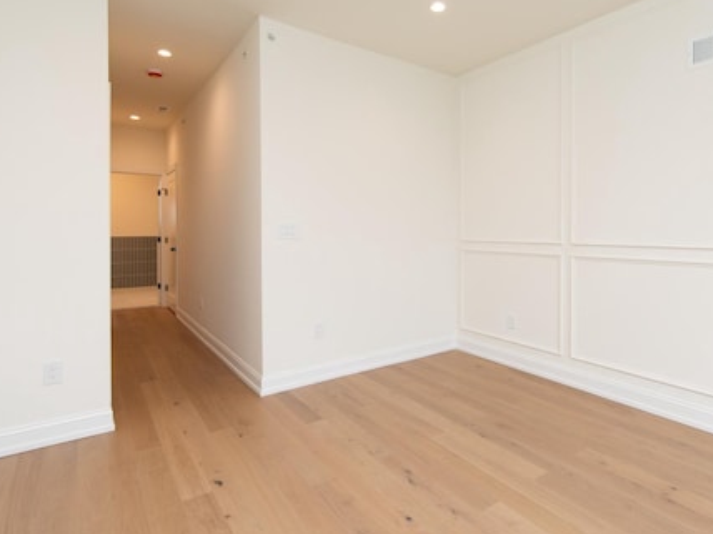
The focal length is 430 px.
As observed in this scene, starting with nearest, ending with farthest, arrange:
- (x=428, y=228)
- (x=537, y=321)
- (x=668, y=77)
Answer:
1. (x=668, y=77)
2. (x=537, y=321)
3. (x=428, y=228)

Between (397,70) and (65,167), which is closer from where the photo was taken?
(65,167)

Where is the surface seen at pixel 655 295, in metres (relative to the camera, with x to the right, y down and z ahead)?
(1.95, 0.18, 2.59)

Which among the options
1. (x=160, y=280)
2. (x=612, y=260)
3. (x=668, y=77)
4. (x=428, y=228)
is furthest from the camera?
(x=160, y=280)

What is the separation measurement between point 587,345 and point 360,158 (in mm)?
2272

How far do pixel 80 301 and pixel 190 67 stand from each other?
2.48 m

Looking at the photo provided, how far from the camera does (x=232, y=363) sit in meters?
3.79

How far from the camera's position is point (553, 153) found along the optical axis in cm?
313

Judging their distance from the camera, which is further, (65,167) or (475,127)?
(475,127)

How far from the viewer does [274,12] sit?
293cm

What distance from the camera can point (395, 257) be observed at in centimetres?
380

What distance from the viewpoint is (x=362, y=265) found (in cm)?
361

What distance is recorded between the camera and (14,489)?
2.18 meters

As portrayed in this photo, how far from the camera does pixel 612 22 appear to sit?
264cm

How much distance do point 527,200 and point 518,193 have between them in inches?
4.2

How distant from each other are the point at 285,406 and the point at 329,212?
1442mm

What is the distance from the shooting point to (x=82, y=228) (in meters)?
2.58

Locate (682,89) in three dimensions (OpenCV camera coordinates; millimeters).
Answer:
(2005, -1094, 2334)

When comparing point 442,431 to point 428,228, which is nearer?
point 442,431

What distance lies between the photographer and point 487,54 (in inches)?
136

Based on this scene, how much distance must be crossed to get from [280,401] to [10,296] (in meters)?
1.61

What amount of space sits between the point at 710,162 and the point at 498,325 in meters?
2.04

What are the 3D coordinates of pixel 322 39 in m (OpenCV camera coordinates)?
(-0.25, -1.80, 3.25)
